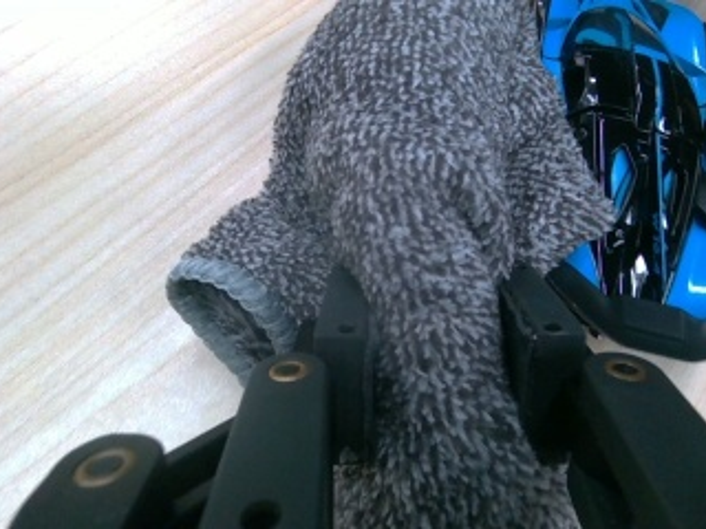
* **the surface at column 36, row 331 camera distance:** 4.8 inches.
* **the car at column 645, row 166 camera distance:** 4.9 inches.
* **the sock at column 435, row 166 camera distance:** 3.1 inches.
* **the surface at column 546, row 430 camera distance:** 2.7 inches.
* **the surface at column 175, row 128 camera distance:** 5.7 inches.
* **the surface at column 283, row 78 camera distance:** 6.2 inches.
